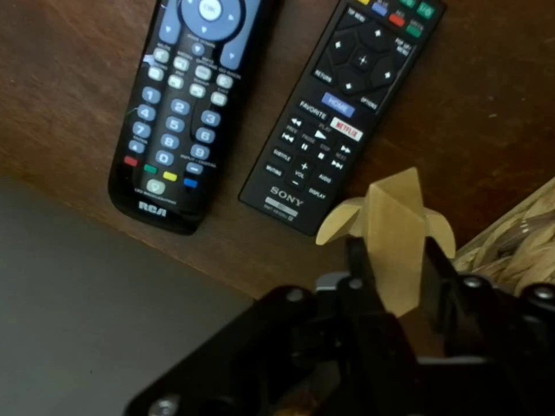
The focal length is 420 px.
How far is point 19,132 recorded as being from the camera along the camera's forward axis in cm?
23.4

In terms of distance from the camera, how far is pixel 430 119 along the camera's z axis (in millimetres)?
217

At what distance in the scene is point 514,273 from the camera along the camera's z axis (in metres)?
0.190

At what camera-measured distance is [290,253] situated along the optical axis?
0.807 feet

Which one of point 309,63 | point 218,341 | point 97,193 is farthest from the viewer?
point 97,193

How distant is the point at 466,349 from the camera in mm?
107

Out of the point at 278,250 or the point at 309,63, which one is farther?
the point at 278,250

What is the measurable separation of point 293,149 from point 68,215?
0.132 m

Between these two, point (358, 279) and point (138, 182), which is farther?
point (138, 182)

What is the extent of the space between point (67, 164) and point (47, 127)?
2.1 centimetres

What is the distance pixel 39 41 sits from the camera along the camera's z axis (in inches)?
8.66

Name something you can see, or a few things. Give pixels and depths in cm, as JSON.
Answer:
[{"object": "wooden chip", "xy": [396, 231], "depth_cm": 15.8}]

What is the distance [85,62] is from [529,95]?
22.6 centimetres

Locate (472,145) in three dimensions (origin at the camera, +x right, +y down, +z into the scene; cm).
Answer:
(10.5, -3.4, 22.0)

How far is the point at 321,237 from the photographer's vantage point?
22.2 centimetres

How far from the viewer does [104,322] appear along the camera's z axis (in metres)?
0.271

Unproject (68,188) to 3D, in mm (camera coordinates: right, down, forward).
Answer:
(-113, -10, 242)

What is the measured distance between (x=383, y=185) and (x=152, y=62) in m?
0.118
